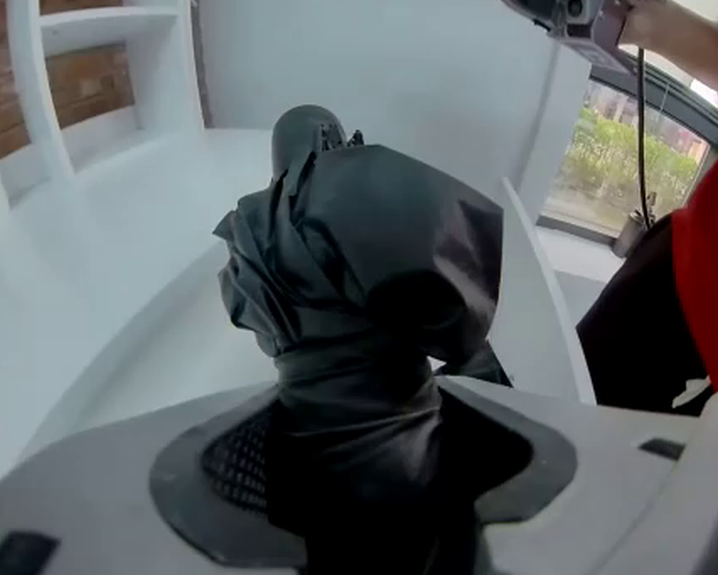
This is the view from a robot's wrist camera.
Which is closest to the camera between the surface at (x=422, y=115) and the black folded fabric umbrella at (x=368, y=257)? Answer "NOT_FOUND" if you can't see it.
Answer: The black folded fabric umbrella at (x=368, y=257)
At what distance from the camera does the surface at (x=253, y=238) appear? Round it.
Answer: Approximately 9 centimeters
